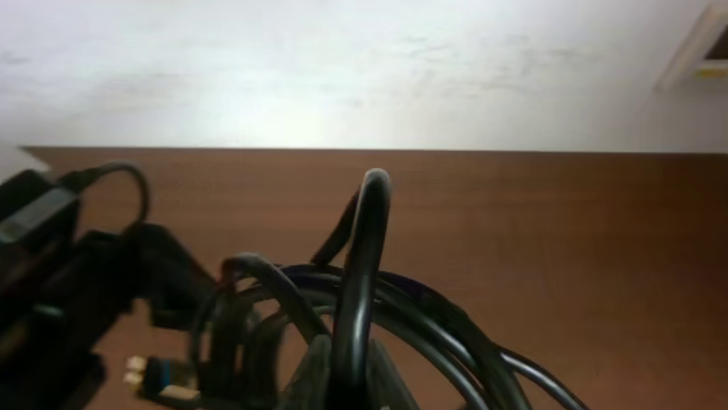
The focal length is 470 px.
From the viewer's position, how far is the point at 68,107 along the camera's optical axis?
0.672 m

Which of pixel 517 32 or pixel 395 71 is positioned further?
pixel 395 71

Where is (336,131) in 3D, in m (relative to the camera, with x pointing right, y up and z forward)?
(-0.042, 0.113, 0.717)

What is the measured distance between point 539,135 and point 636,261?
225 mm

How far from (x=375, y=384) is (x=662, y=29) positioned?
2.198 feet

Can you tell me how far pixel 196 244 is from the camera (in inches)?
25.44

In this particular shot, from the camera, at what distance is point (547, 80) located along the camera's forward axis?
0.642 meters

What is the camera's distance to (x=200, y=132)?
0.717 m

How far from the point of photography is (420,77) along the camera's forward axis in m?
0.634

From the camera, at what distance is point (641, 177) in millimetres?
736

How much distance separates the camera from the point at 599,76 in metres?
0.636

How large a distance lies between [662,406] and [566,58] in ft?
1.409

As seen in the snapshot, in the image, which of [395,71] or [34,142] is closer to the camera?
[395,71]

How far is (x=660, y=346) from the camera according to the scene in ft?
1.910

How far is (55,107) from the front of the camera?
2.203ft

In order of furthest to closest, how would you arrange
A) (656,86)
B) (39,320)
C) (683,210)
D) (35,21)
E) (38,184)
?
1. (683,210)
2. (656,86)
3. (35,21)
4. (39,320)
5. (38,184)

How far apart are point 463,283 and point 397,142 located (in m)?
0.245

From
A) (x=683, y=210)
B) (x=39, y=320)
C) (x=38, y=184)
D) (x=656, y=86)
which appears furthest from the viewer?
(x=683, y=210)

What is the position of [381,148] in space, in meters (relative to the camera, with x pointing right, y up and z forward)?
(0.027, 0.091, 0.753)

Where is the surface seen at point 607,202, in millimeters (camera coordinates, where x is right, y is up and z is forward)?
(361, 5, 706)

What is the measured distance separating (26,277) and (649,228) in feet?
2.417

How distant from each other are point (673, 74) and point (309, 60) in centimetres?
48.5

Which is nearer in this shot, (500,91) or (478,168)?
(500,91)
